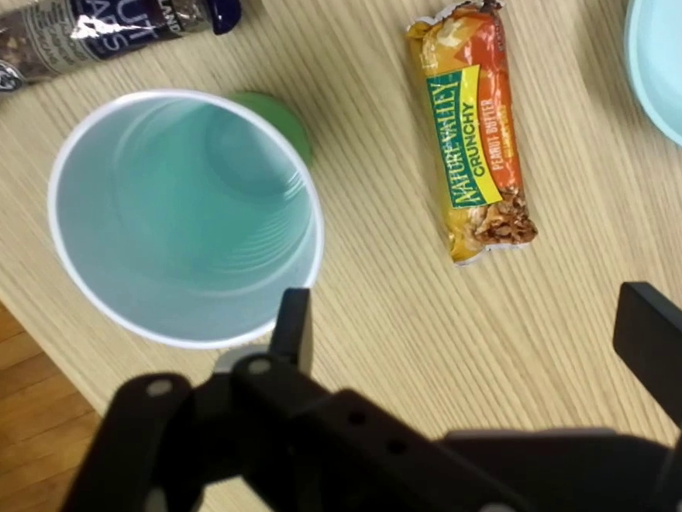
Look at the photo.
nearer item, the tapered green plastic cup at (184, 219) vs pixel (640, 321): Pixel (640, 321)
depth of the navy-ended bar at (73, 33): 0.258 metres
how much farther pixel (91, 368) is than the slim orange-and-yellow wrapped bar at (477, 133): 0.098 metres
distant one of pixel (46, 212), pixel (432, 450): Pixel (46, 212)
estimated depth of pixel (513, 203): 0.276 metres
